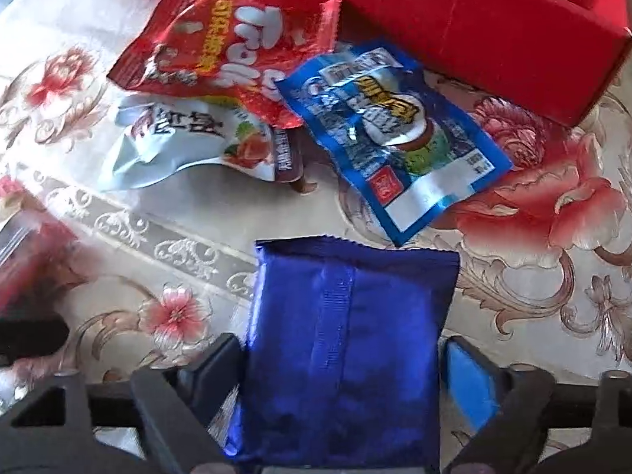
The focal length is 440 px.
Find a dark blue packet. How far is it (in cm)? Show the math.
Location: (339, 387)
Edge pixels: (246, 346), (437, 366)
Size in pixels = √((437 - 246)² + (366 - 346)²) = 192 px
Physical size ≈ 5.9 cm
Depth = focal length × physical size / size in pixels = 440 × 5.9 / 192 = 13.5 cm
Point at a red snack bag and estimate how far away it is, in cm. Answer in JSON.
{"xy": [211, 42], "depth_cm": 18.5}
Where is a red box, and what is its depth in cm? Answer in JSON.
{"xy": [546, 53], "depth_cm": 17.1}
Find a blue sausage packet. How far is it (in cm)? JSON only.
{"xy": [414, 155], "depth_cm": 17.7}
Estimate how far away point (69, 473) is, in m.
0.05
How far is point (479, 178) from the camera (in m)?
0.18
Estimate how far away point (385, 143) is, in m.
0.17
